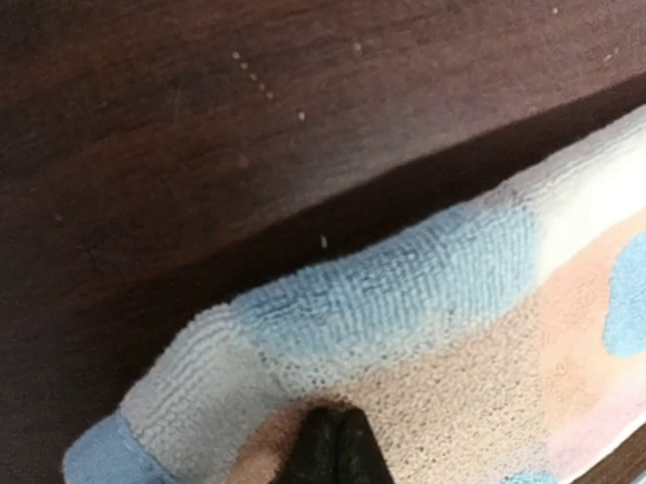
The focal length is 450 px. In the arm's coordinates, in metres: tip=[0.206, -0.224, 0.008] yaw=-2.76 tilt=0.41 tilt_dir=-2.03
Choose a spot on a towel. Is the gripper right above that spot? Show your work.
Towel: pixel (514, 332)
Going straight down, the gripper lands at: (330, 418)
Gap right in the picture ≈ 0.043 m
Gap up in the picture ≈ 0.019 m
Picture right, in the arm's axes = (cos(yaw), sin(yaw)) = (cos(-2.76), sin(-2.76)) = (-0.928, -0.372)
Picture up, in the arm's axes = (-sin(yaw), cos(yaw)) = (0.372, -0.928)
Move = gap right × picture right + gap up × picture up = 0.043 × (-0.928, -0.372) + 0.019 × (0.372, -0.928) = (-0.033, -0.034) m
Goal = tip + move = (0.206, -0.224) + (-0.033, -0.034) = (0.173, -0.258) m
Length of the move = √((-0.033)² + (-0.034)²) = 0.047 m
Lined up (within 0.02 m)? 0.047 ≥ 0.02, so no
